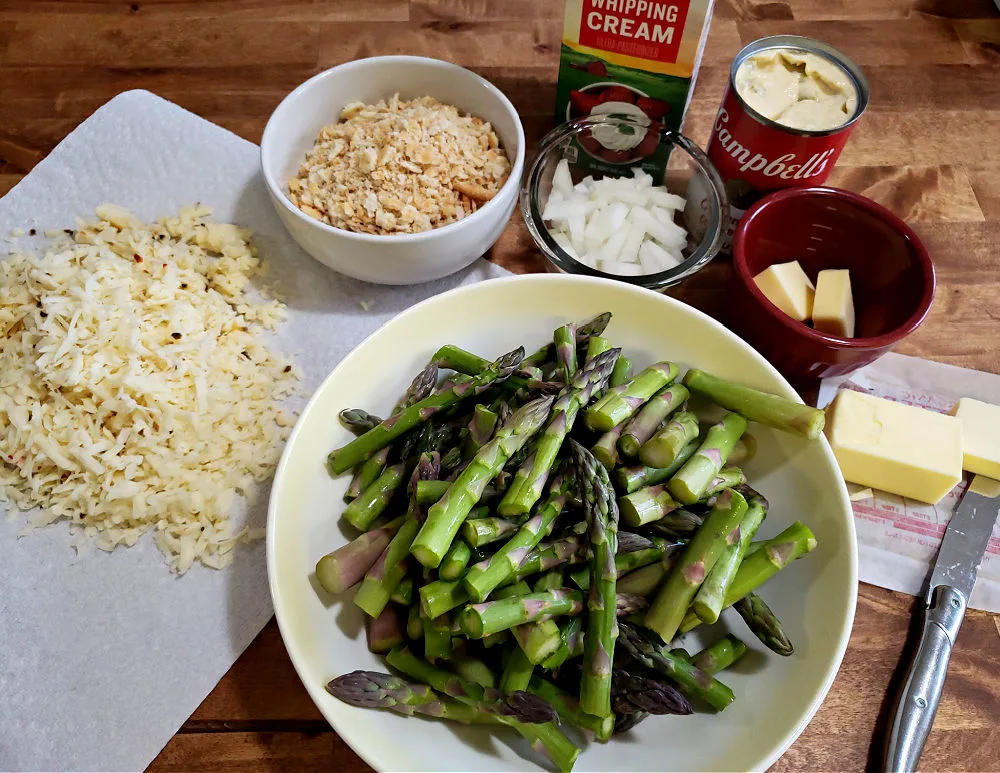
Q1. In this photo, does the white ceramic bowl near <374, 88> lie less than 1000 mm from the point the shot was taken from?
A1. Yes.

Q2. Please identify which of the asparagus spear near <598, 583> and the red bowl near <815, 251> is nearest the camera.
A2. That would be the asparagus spear.

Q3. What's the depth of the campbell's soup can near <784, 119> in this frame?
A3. Maybe 478 mm.

